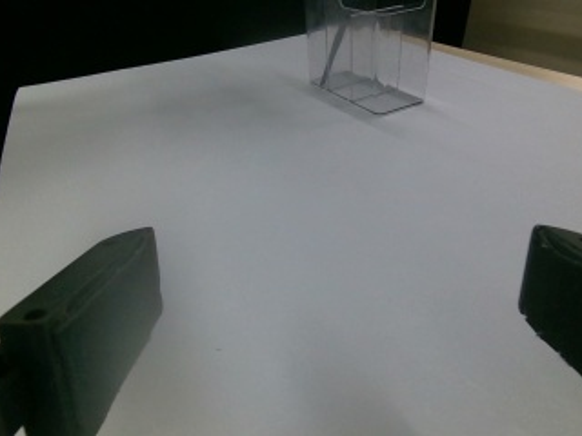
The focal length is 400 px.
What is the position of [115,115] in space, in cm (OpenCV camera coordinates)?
(-18.1, -10.6, 41.4)

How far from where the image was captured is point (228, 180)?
28.8cm

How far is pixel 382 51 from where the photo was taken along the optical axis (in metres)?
0.326

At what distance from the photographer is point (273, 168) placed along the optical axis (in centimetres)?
29.6

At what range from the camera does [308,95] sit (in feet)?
1.354

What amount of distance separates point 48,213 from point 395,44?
0.294 m

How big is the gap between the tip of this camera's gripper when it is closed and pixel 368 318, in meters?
0.080

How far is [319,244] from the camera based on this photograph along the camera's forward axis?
223 millimetres

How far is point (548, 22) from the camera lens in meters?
1.236

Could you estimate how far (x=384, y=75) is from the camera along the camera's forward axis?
0.340 m

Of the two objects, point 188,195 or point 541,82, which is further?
point 541,82

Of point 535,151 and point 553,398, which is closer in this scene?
point 553,398

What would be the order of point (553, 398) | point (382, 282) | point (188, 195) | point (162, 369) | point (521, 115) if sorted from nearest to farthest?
point (553, 398), point (162, 369), point (382, 282), point (188, 195), point (521, 115)

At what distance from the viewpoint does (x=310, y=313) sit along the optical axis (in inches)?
7.24

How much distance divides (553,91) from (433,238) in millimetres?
264

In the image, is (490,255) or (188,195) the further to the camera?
(188,195)

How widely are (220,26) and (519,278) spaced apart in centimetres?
79.5

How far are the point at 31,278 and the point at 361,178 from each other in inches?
8.19

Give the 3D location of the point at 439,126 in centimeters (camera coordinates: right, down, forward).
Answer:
(12.6, -7.8, 33.0)

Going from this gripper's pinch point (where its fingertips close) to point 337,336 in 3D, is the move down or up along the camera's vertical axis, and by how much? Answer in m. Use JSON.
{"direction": "down", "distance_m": 0.046}

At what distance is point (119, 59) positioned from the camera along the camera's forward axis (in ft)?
2.763

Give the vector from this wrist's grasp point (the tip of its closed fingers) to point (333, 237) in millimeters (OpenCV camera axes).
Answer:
(12, 5, 114)

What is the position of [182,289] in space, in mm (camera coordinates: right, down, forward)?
(-55, 37, 204)

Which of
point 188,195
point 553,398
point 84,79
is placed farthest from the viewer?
point 84,79

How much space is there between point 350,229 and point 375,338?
0.076 m

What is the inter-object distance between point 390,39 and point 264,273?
0.230 meters

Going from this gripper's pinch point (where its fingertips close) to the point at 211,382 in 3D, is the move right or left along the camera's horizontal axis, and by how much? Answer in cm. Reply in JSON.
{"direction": "left", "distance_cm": 4.5}
